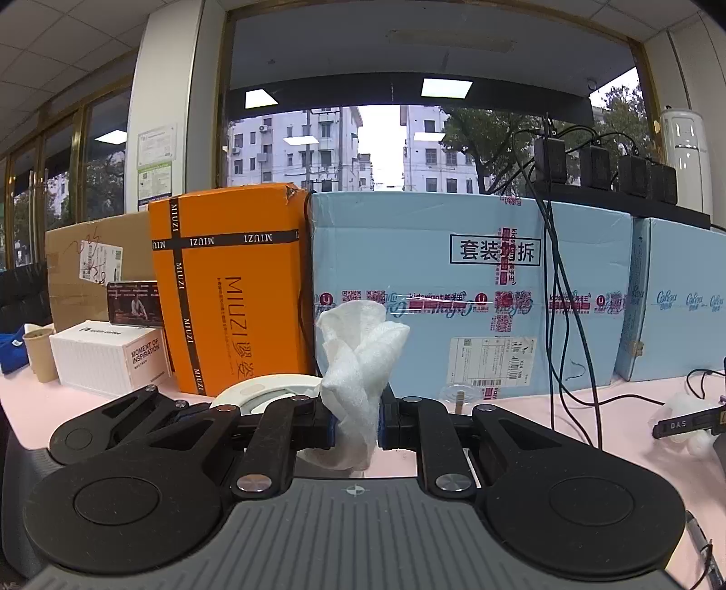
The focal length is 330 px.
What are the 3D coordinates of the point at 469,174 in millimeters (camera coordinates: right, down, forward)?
(1263, -1395, 3315)

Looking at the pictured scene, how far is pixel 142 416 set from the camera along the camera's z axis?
0.546 ft

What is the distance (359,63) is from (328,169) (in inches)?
47.73

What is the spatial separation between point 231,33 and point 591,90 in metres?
3.64

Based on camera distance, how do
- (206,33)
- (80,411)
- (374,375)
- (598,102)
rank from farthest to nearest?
(598,102), (206,33), (80,411), (374,375)

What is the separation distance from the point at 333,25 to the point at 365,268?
9.196 ft

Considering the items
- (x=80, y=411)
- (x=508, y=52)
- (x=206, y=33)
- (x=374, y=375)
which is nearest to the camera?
(x=374, y=375)

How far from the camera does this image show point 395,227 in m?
0.39

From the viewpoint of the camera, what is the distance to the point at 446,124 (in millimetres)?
3217

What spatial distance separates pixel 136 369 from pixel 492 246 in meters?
0.52

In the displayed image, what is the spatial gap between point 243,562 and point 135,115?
2.35 m

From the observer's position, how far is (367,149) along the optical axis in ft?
10.91

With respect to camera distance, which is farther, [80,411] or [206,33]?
[206,33]

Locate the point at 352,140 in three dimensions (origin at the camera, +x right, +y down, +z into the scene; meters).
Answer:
(0.003, -1.719, 3.302)

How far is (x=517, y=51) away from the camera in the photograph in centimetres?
218.9

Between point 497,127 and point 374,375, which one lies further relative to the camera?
point 497,127

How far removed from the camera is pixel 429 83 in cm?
307.1

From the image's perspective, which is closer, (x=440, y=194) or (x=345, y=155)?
(x=440, y=194)

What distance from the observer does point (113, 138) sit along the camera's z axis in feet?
7.81

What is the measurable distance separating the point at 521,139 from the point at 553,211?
11.457 feet

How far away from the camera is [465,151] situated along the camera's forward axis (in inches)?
128.72

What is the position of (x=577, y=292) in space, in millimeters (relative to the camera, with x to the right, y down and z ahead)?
(310, -15, 393)

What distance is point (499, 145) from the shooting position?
3.17 meters
